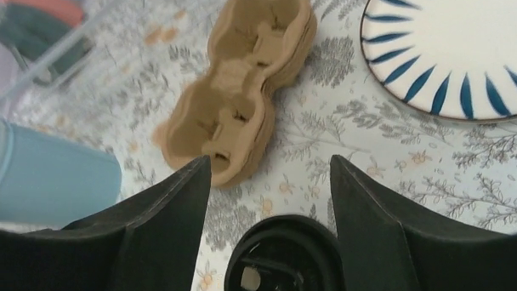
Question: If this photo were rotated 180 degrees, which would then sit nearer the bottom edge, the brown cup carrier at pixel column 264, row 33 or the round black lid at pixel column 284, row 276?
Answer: the brown cup carrier

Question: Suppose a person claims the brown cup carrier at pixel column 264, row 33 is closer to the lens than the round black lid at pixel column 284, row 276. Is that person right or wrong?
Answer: wrong

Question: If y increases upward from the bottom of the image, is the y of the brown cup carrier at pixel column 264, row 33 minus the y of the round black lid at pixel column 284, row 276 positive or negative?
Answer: positive

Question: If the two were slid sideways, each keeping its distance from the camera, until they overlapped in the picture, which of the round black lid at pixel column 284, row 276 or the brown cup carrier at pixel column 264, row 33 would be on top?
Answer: the round black lid

